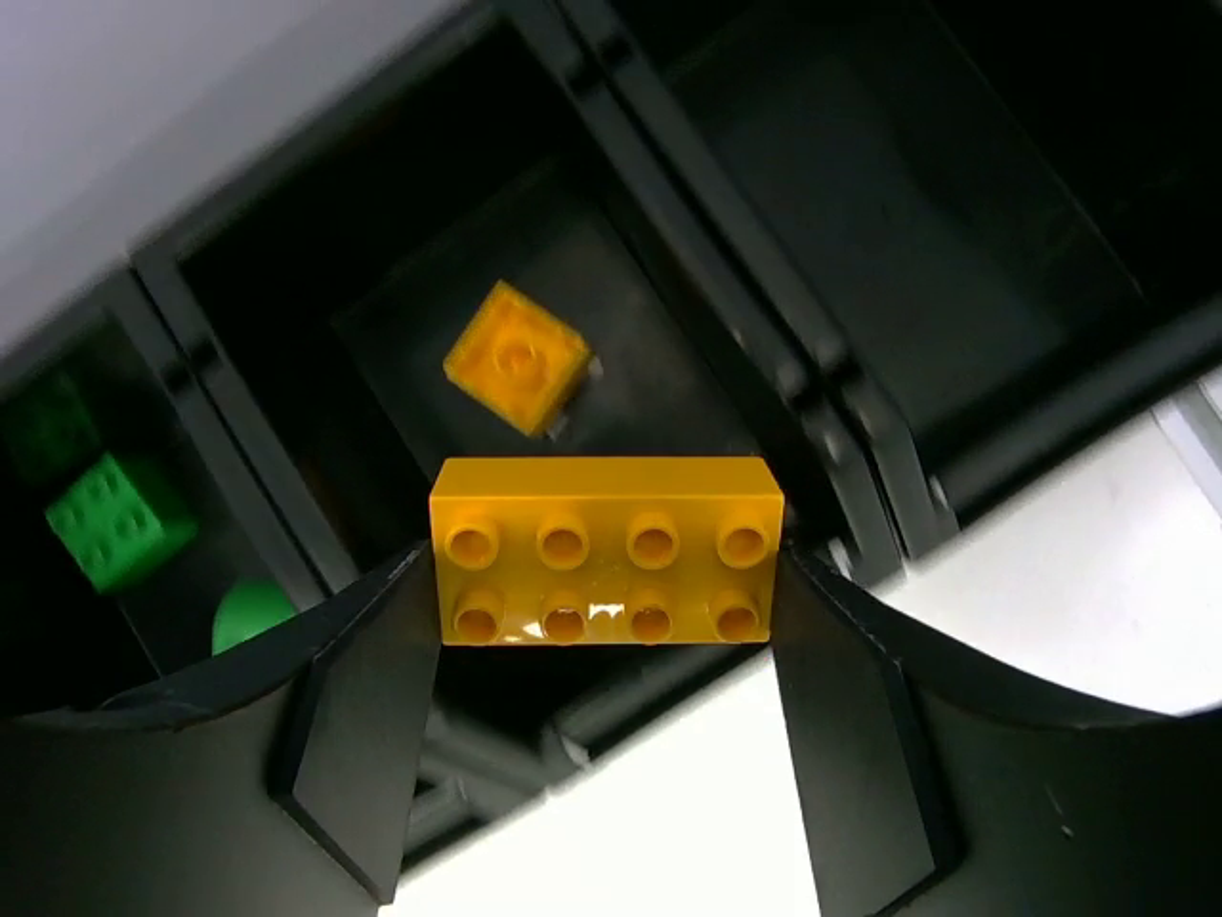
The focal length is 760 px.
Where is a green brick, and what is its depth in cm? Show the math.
Pixel: (121, 520)
Edge pixels: (84, 474), (156, 568)
Apparent size = √((156 − 84)² + (568 − 474)²) = 118 px
Real size ≈ 3.9 cm
Depth = focal length × real size ÷ apparent size = 760 × 3.9 ÷ 118 = 25.1 cm
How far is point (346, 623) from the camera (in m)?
0.093
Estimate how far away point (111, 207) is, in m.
0.274
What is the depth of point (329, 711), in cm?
7.0
